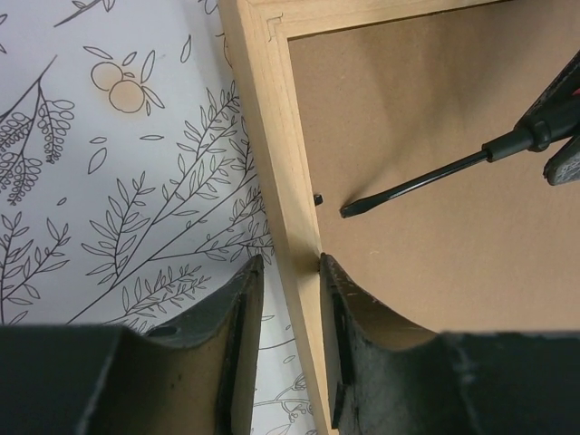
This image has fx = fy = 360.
* **sensor-to-surface at (457, 137) distance:** 19.2 cm.
* **camera depth of the surface at (184, 276):** 13.7 cm.
* **more distant: the surface at (362, 292) or the surface at (316, 415):** The surface at (316, 415).
